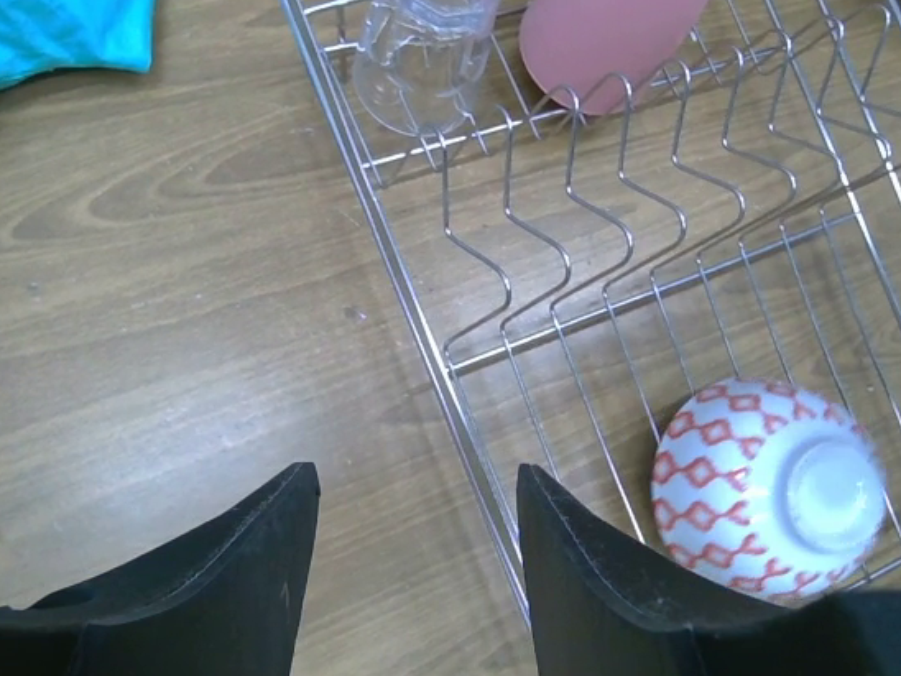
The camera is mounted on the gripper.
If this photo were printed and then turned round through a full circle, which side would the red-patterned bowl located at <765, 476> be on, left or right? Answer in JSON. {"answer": "right"}
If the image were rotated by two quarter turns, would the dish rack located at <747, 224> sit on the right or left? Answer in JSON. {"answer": "left"}
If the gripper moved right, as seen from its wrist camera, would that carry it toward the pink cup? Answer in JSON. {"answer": "yes"}
